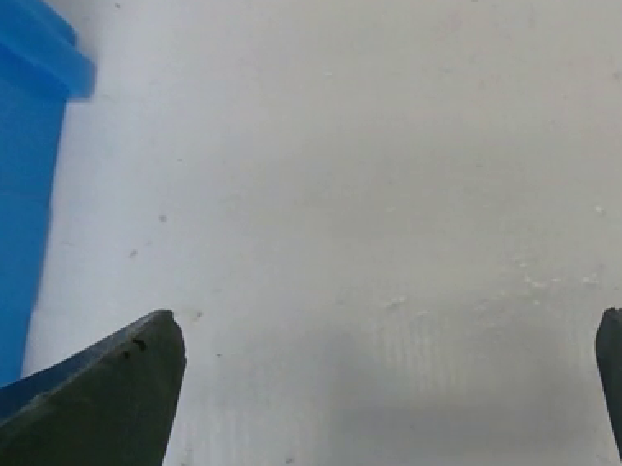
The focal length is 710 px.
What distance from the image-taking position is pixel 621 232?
0.22 m

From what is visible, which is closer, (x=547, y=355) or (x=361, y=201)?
(x=547, y=355)

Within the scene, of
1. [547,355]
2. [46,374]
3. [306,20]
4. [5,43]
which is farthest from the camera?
[306,20]

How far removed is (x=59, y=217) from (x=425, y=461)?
0.527 feet

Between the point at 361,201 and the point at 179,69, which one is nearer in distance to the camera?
the point at 361,201

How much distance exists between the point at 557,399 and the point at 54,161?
201 mm

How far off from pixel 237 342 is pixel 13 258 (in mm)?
83

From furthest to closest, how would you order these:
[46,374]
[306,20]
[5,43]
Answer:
1. [306,20]
2. [5,43]
3. [46,374]

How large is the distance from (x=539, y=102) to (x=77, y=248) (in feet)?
0.57

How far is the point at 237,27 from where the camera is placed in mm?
277

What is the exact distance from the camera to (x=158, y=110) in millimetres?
277

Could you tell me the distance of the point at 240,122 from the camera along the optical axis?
0.27 metres

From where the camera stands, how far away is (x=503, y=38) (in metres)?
0.25

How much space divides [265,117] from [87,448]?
0.567 feet

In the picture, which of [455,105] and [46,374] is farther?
[455,105]

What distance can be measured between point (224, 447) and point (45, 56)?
0.490ft

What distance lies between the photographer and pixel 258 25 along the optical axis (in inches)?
10.83

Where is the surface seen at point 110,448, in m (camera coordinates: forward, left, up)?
(0.117, 0.032, -0.035)

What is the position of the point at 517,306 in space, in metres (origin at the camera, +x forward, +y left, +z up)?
(0.222, -0.067, -0.024)

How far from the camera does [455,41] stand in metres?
0.25

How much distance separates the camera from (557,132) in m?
0.23

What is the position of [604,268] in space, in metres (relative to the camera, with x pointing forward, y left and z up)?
(0.218, -0.095, -0.011)

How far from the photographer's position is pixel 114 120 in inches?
11.05
